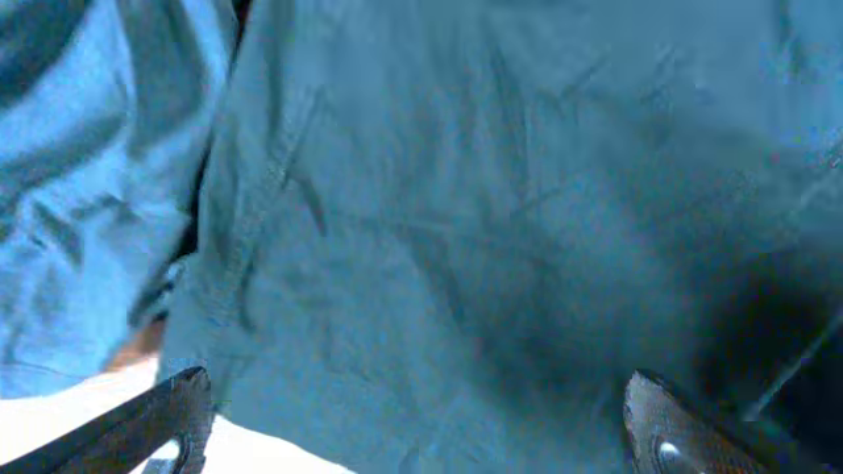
What advance is still needed to bring the fingertips level with the garment @ (519, 195)? (Unit: centimetres) Leave out the unit.
=> 15.6
The gripper must shift which way to line up with the garment @ (519, 195), left or right?
=> right
